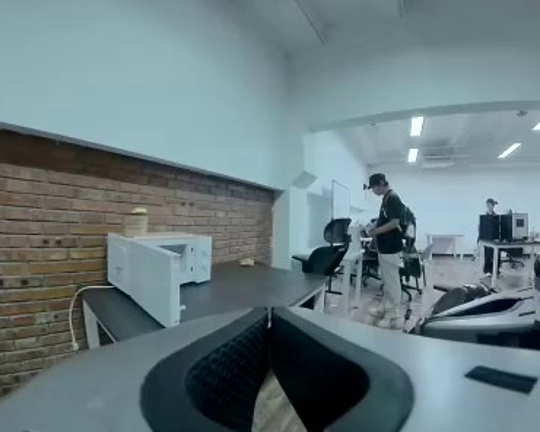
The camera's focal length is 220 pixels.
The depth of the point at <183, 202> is 4.5 feet.
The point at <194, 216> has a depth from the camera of 4.8 feet.
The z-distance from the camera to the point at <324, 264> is 5.1 feet.
